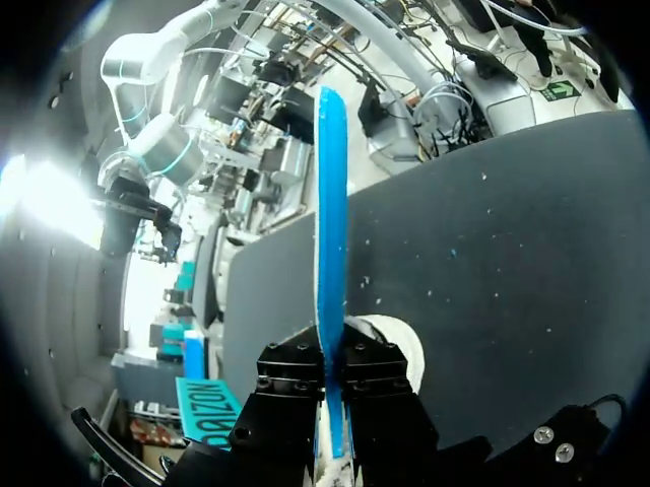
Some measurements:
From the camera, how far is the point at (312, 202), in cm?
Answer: Approx. 177.5 cm
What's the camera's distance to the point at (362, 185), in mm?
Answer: Approx. 1339 mm
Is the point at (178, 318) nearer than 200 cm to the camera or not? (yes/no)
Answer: No
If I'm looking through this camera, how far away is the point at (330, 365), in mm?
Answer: Approx. 81 mm
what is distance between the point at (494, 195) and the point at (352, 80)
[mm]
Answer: Approx. 2498 mm
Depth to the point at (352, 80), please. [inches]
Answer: Approx. 71.9 in
